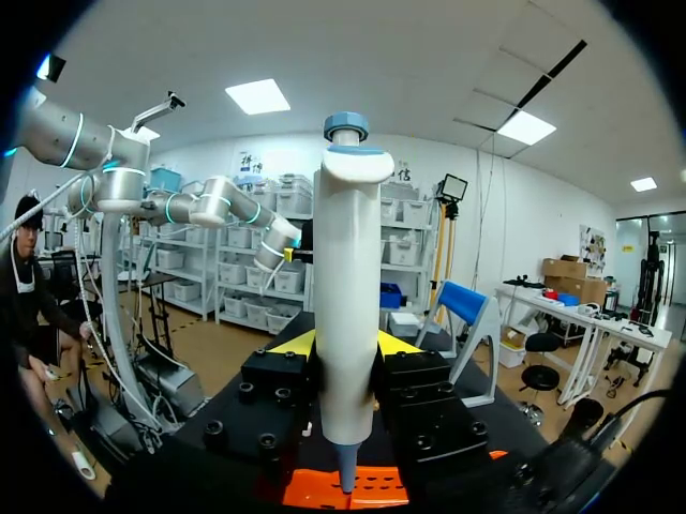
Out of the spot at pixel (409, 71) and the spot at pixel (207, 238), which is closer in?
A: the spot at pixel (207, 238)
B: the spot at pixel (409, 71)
B: the spot at pixel (409, 71)
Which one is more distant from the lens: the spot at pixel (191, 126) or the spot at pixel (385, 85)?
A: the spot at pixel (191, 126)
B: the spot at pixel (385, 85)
A: the spot at pixel (191, 126)
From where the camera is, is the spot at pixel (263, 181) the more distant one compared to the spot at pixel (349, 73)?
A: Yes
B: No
A: Yes
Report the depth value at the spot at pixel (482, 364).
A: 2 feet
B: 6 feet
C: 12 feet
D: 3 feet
B: 6 feet
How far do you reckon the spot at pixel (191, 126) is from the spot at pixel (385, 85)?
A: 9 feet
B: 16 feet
A: 9 feet
